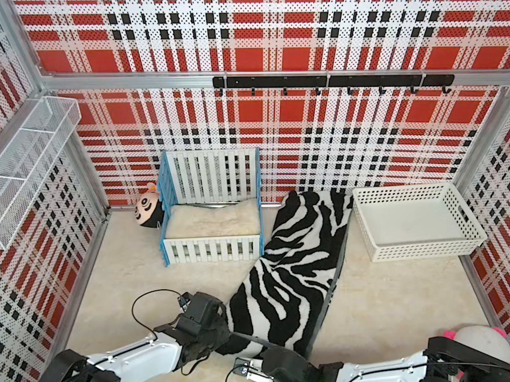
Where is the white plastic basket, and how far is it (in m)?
(440, 227), 1.182 m
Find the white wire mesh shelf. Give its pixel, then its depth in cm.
(21, 179), 71.0 cm
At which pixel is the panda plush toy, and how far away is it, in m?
(148, 211), 1.112 m
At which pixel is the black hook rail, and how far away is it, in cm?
(416, 82), 89.9 cm
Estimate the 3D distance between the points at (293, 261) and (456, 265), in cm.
49.0
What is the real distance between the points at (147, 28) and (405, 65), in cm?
63.1
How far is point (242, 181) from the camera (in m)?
1.203
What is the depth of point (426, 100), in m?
0.986
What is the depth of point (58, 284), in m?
1.024
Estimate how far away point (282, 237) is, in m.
1.134
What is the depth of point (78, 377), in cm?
48.8
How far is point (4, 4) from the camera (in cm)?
77.4
